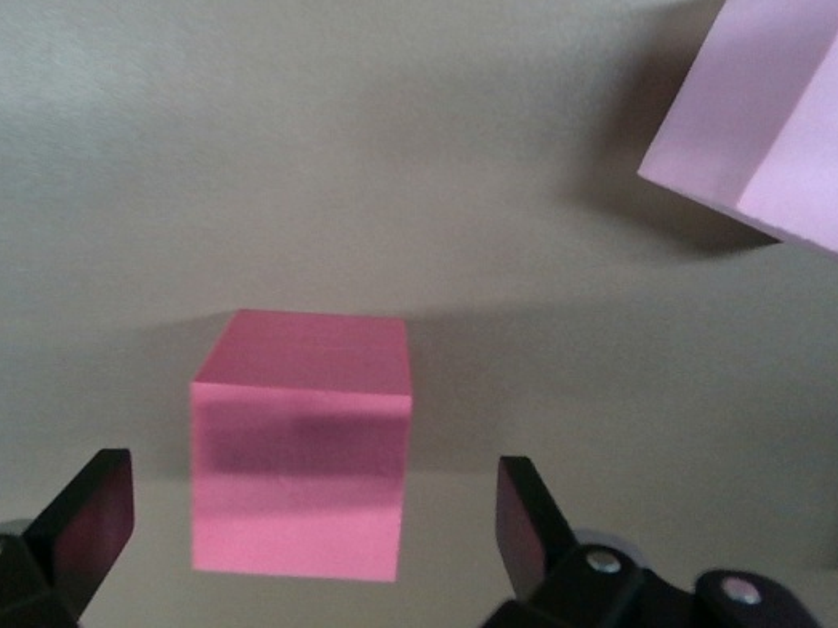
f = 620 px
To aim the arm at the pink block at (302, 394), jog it 0.4 centimetres to the left and 2.3 centimetres up.
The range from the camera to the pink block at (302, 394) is 16.6 centimetres.
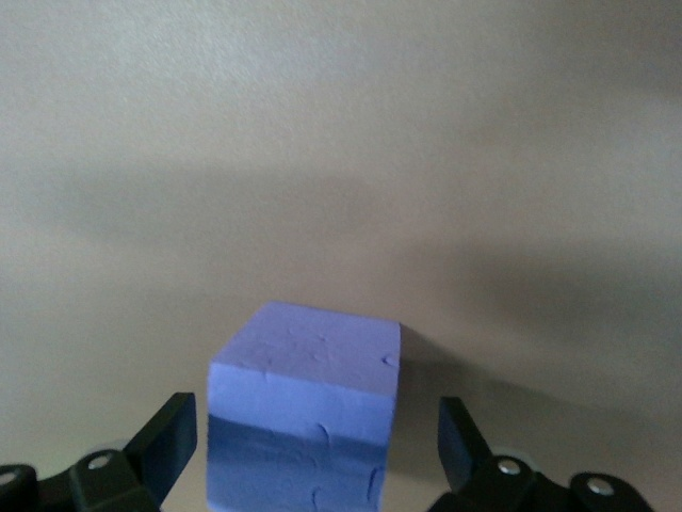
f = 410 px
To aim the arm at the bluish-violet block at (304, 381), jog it 0.2 centimetres to the left and 2.9 centimetres up.
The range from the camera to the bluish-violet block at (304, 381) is 12.4 centimetres.
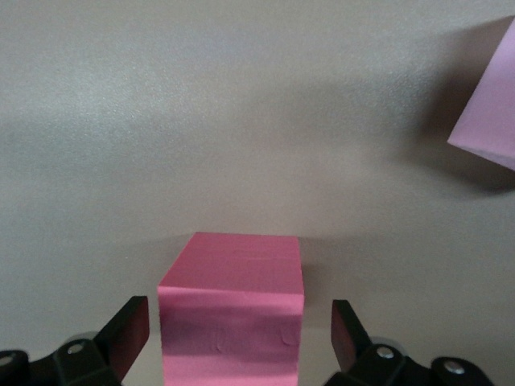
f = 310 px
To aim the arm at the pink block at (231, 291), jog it 0.1 centimetres to the left and 2.8 centimetres up.
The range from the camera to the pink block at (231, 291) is 12.4 centimetres.
